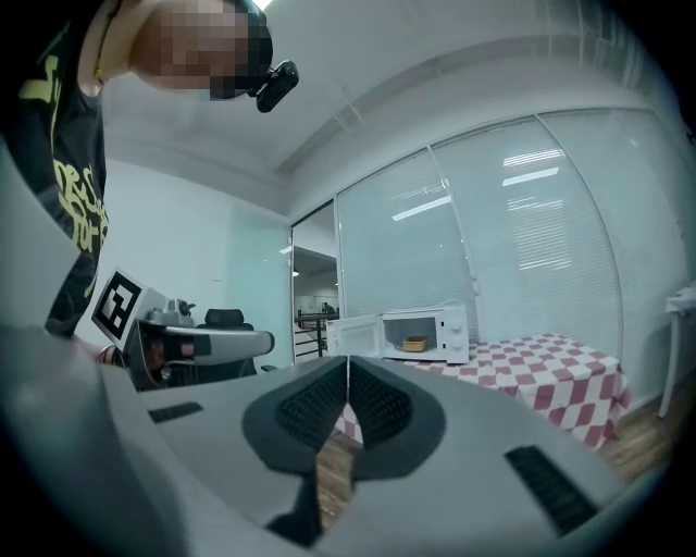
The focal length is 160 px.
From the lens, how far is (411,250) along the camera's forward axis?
1.15 meters

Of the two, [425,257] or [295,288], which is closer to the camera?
[425,257]

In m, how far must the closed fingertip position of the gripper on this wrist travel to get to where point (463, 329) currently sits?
0.67

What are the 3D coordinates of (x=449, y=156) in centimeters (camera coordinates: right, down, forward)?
(82.4, -99.3, 102.9)

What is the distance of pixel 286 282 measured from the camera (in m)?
2.06

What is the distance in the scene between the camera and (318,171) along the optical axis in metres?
2.08

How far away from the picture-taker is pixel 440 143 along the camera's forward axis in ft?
3.53

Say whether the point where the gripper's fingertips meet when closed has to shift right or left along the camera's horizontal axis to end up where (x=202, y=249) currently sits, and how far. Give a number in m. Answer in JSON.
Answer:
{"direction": "left", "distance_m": 1.513}

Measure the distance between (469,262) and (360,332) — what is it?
0.80 m

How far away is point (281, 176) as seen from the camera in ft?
8.00

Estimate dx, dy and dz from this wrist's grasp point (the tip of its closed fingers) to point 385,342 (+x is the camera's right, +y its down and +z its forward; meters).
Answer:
(0.206, 0.288, 0.728)

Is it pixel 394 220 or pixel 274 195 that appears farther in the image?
pixel 274 195

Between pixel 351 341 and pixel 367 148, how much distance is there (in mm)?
1995

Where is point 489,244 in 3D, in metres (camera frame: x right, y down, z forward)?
(0.874, -0.210, 0.820)

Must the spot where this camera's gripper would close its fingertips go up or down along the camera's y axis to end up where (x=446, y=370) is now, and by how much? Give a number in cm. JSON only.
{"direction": "down", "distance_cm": 30.2}

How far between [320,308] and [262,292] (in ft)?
2.32

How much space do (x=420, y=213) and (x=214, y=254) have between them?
6.605 feet

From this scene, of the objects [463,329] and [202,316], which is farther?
[202,316]

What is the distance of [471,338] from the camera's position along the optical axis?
820 millimetres

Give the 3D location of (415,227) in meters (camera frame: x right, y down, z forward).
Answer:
(0.507, -0.377, 1.152)

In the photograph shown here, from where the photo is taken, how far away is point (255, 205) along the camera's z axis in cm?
196.9

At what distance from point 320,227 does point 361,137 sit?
1.28m

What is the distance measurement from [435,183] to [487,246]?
63.0 centimetres

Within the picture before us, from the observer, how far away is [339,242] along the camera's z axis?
161.0 cm

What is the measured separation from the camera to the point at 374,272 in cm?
131.4

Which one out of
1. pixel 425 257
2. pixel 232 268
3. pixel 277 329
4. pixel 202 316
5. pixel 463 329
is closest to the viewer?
pixel 463 329

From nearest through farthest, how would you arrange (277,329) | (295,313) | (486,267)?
(486,267) < (277,329) < (295,313)
